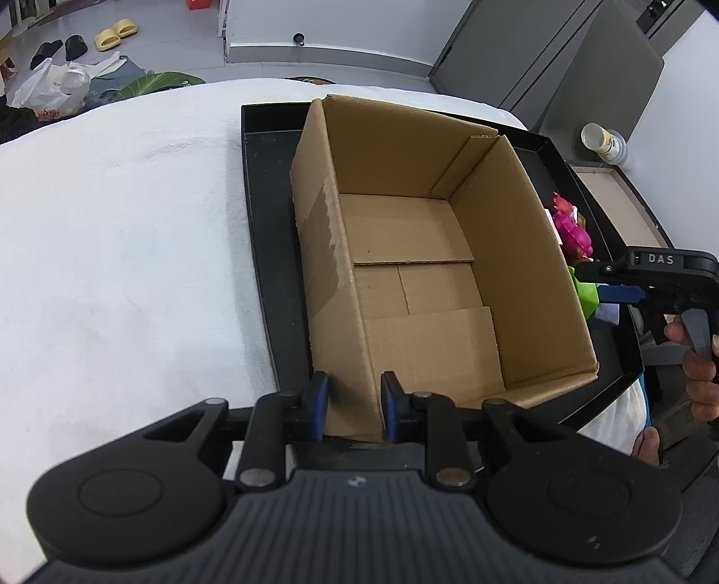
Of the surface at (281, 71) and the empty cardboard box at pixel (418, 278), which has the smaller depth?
the empty cardboard box at pixel (418, 278)
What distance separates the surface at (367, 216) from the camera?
27.2cm
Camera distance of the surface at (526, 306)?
23.3cm
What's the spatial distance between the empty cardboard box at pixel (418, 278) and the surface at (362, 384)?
15.1cm
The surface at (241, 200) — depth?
25.3cm
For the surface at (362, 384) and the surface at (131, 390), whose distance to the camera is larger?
the surface at (131, 390)
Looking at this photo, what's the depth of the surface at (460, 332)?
25.3cm
